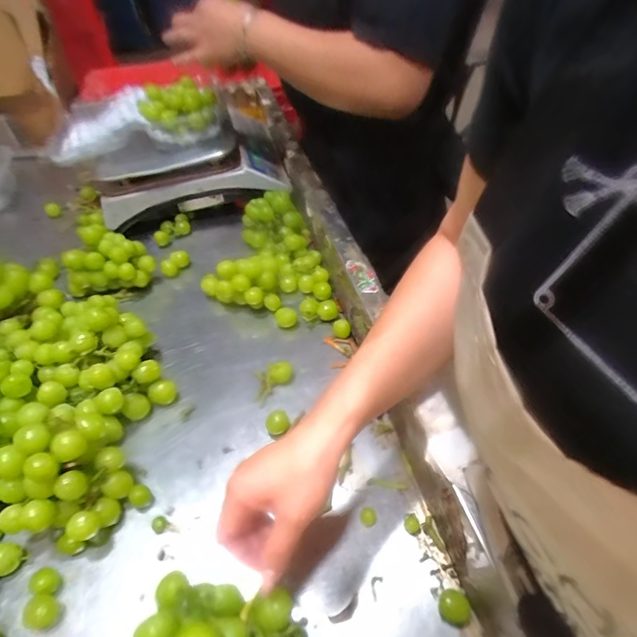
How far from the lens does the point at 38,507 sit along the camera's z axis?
1.193 feet

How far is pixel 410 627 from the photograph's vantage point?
32.2 centimetres

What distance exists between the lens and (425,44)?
0.498m

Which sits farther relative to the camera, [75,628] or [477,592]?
[75,628]

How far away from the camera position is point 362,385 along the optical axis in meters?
0.311

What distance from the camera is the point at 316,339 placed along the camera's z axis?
572mm

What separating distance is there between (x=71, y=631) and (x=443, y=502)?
33.7cm

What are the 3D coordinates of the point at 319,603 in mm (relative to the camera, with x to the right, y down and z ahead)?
(1, 239, 335)

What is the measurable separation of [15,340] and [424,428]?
19.57 inches

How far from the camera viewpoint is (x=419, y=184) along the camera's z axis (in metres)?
0.812

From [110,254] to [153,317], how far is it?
105 mm

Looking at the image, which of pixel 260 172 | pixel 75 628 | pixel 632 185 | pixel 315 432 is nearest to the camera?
pixel 632 185

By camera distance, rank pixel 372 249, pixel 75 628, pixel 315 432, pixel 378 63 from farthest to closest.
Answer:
pixel 372 249 > pixel 378 63 > pixel 75 628 > pixel 315 432

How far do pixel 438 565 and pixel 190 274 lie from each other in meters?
0.548

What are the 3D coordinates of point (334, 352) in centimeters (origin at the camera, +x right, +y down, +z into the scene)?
(2.1, 4.5, 54.3)

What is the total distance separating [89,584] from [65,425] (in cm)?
14.9

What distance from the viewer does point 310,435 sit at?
0.297 m

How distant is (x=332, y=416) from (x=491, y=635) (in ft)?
0.677

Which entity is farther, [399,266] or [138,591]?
[399,266]

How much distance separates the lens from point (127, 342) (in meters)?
0.476

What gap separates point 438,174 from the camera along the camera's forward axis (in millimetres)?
812

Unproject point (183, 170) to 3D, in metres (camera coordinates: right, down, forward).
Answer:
(-0.225, -0.244, 0.724)
